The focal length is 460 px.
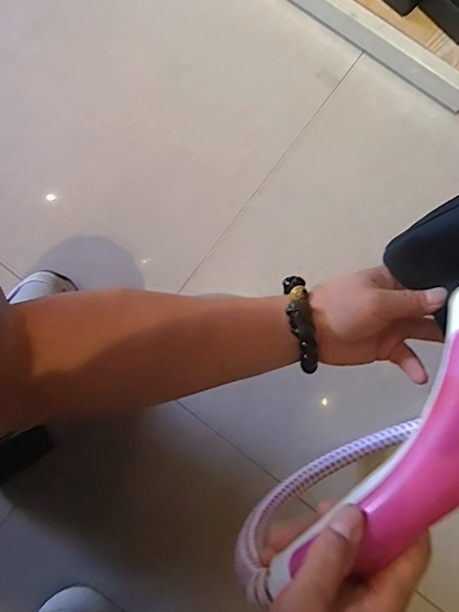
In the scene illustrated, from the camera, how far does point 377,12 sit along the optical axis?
1.866 feet

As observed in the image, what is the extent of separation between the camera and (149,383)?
35.2cm

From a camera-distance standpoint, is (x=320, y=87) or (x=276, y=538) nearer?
(x=276, y=538)

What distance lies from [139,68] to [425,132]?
445 millimetres

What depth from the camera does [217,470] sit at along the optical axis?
0.628m

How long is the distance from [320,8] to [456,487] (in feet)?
2.042

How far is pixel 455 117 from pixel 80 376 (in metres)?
0.592

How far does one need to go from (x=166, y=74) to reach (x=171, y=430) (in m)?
0.519

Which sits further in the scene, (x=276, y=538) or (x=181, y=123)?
(x=181, y=123)

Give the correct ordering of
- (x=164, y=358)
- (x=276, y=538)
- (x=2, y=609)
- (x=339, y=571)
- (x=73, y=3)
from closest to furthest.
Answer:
(x=339, y=571), (x=276, y=538), (x=164, y=358), (x=2, y=609), (x=73, y=3)

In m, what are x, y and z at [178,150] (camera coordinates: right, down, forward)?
(-0.076, -0.238, 0.683)

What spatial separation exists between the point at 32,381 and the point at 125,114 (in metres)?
0.508

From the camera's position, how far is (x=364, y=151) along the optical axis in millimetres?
616

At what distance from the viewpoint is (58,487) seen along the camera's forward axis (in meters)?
0.611

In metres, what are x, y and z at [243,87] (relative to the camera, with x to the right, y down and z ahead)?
(0.022, -0.339, 0.668)

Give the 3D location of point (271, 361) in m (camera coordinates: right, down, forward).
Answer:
(0.034, 0.041, 0.367)

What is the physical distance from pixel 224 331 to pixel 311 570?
153mm

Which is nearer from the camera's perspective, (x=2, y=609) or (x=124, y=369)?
(x=124, y=369)

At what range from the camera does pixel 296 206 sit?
0.632 meters

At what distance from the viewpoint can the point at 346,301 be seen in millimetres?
349

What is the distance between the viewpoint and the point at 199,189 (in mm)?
669

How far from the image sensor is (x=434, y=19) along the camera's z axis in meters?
0.543

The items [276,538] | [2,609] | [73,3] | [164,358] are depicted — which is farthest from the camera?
[73,3]
